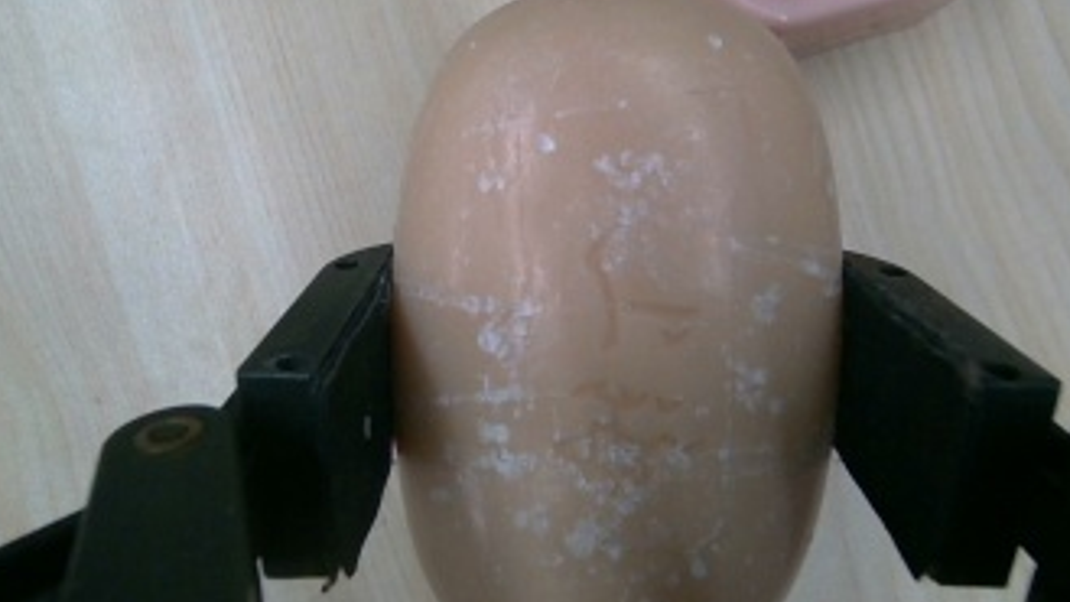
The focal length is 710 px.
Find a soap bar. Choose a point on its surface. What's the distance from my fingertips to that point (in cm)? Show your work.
Where the fingertips would meet: pixel (594, 281), depth ≈ 11.2 cm
Soap bar: pixel (619, 271), depth ≈ 7.3 cm
Ahead = object depth - fingertip depth = 7.3 - 11.2 = -3.9 cm
Right of the fingertips ≈ -0.1 cm
Down from the fingertips ≈ -0.3 cm
Total distance = √(ahead² + right² + down²) = √((-3.9)² + (-0.1)² + (-0.3)²) = 3.9 cm
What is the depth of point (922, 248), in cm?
18.3
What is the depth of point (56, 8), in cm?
16.3
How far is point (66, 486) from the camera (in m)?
0.159
